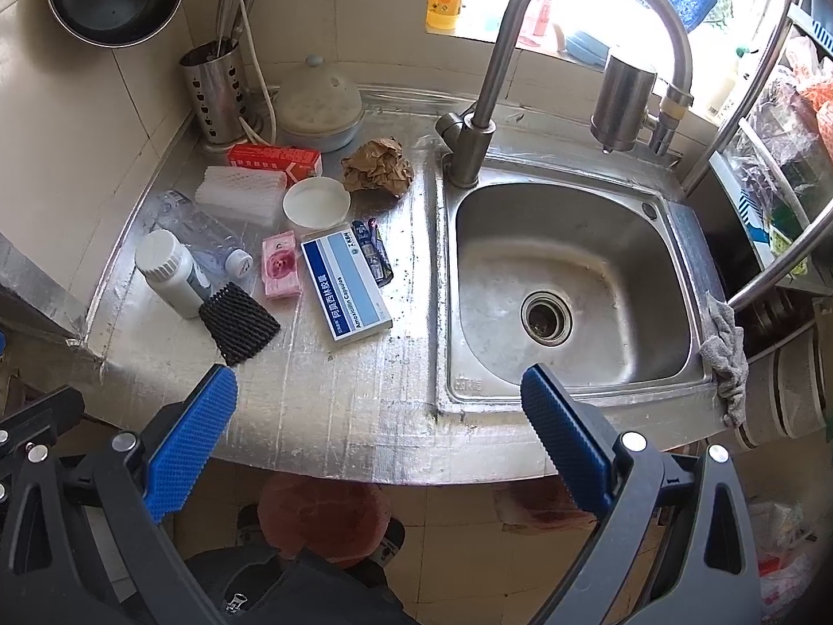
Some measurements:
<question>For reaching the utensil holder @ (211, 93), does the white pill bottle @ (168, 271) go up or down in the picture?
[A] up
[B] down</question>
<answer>A</answer>
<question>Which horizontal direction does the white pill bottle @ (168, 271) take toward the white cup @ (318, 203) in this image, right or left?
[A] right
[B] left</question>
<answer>A</answer>
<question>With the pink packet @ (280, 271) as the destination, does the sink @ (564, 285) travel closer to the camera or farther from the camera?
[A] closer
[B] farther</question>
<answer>A</answer>
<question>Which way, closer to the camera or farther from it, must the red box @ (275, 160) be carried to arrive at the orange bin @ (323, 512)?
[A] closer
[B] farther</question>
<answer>B</answer>
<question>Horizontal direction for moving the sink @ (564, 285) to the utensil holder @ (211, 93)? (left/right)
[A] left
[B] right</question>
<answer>A</answer>
